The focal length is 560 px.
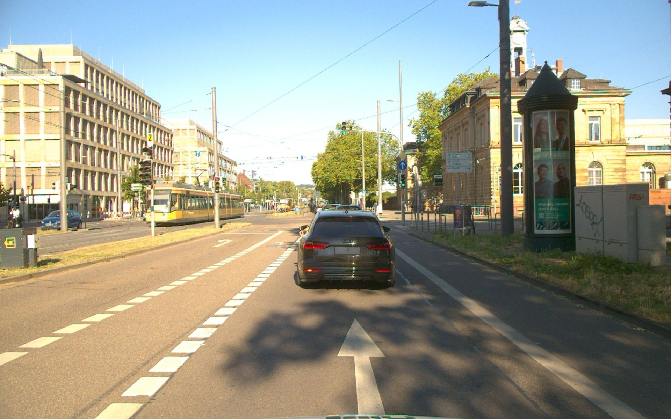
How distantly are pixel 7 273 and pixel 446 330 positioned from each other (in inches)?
357

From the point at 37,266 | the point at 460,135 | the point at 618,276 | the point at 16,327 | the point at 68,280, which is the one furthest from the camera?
the point at 460,135

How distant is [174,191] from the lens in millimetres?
44725

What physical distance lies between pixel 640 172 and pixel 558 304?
54.5 m

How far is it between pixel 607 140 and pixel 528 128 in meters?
38.5

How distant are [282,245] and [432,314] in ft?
42.9

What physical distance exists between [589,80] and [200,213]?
3808 centimetres

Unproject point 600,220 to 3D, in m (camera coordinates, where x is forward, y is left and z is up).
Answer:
(13.16, -6.05, -0.32)

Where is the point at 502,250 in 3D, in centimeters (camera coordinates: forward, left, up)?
(1602, -458, -119)

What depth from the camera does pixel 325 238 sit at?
9887 millimetres

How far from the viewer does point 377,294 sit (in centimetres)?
971

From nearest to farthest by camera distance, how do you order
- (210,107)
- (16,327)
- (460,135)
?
1. (16,327)
2. (210,107)
3. (460,135)

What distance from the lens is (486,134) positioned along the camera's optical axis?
5154cm

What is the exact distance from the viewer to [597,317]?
7.80 m

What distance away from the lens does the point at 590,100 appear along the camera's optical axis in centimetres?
5022

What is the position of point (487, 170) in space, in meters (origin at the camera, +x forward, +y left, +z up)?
(51.40, -13.32, 3.13)

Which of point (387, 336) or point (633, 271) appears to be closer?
point (387, 336)

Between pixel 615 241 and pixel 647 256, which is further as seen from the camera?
pixel 615 241

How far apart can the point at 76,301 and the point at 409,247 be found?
12.5 metres

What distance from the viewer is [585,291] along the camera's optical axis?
30.2 ft

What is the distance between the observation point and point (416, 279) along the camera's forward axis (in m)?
11.7

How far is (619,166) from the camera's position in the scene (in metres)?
50.2

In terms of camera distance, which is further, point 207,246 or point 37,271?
point 207,246
